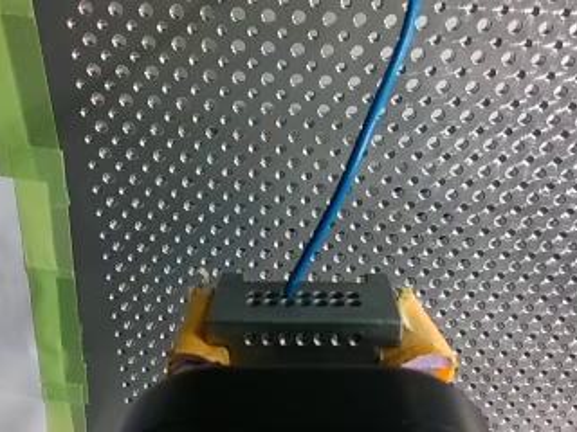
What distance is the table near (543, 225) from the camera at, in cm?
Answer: That's 41.9cm.
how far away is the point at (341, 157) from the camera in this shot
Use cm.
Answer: Looks like 40.0cm.
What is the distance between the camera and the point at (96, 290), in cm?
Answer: Roughly 46.4cm from the viewpoint.
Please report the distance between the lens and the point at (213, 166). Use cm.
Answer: It's 40.8cm away.
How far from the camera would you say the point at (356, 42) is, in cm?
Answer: Looks like 36.4cm.
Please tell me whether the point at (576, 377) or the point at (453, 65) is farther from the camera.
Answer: The point at (576, 377), by depth.
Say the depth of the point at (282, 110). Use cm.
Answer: 38.7cm, roughly.
